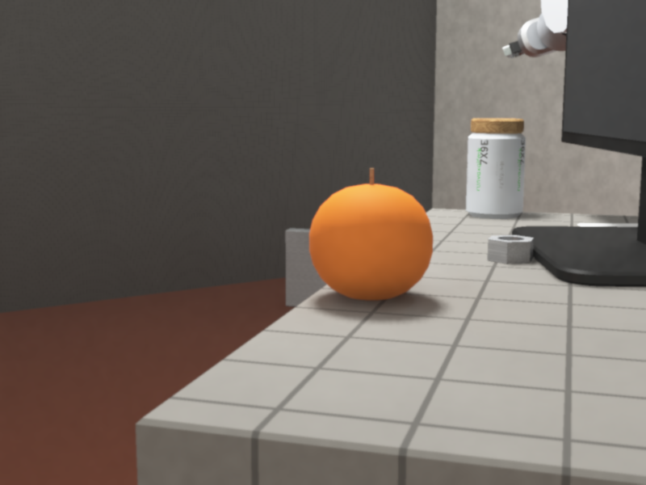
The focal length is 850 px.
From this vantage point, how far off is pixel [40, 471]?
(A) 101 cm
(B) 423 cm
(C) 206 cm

C

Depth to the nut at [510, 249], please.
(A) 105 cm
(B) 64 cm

B

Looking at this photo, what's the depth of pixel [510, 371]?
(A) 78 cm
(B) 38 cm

B

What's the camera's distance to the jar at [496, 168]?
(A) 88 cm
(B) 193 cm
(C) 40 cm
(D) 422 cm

A

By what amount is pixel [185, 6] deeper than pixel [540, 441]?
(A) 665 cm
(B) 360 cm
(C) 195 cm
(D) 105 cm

B

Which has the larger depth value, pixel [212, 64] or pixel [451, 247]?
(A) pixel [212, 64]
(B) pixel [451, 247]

A

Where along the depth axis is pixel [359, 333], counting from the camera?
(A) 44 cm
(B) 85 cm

A

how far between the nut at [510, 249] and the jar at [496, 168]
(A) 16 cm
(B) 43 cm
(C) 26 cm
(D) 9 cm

C

